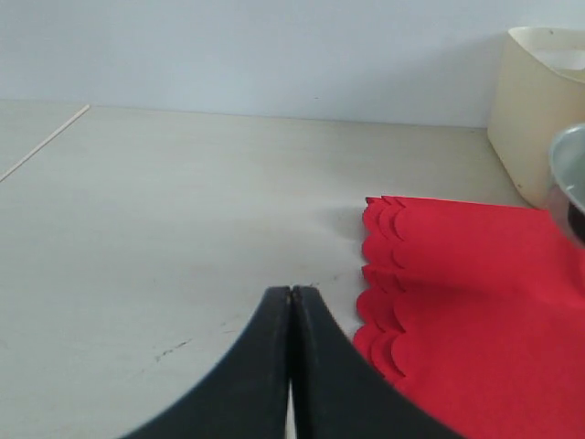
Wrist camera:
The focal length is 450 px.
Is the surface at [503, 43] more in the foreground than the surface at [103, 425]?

no

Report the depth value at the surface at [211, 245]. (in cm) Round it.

Roughly 42 centimetres.

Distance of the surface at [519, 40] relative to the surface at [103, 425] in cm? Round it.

Around 61 centimetres.

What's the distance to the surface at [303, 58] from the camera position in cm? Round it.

It's about 63 centimetres away.

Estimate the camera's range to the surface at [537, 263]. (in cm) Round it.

It's 39 centimetres away.

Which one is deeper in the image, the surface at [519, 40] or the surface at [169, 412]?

The farther one is the surface at [519, 40].

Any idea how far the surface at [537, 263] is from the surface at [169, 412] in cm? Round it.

Looks like 40 centimetres.

